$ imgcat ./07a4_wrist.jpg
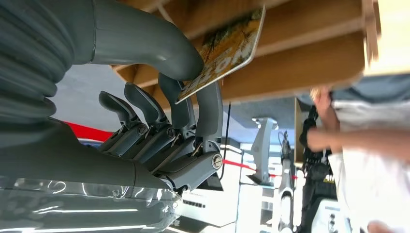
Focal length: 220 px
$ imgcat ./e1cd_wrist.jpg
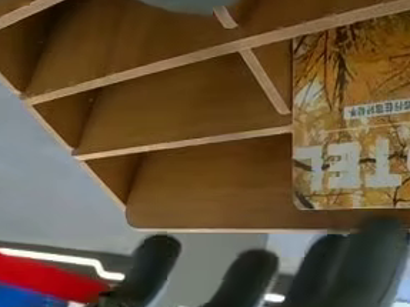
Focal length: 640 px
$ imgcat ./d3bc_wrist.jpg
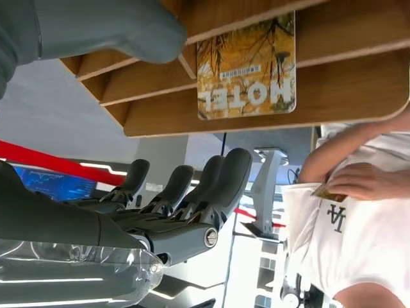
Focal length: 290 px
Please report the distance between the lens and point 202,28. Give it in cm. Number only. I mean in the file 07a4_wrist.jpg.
14.7

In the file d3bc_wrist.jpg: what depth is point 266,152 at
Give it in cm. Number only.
235.2

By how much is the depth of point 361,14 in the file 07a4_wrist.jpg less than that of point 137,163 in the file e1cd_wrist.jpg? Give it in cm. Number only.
14.9

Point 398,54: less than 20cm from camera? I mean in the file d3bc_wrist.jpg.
yes

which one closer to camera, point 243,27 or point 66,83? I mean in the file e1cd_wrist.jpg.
point 243,27

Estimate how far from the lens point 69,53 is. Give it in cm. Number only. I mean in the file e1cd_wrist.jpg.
21.4

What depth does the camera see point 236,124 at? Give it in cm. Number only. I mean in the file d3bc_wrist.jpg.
18.2

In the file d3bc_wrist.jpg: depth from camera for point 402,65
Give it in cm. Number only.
13.8

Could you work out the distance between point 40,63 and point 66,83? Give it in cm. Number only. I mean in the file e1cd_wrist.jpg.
2.6

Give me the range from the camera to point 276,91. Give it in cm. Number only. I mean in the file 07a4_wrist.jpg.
16.1

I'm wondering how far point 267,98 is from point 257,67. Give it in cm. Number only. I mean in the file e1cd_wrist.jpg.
1.7

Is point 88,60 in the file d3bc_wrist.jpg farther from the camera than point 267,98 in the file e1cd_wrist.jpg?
yes

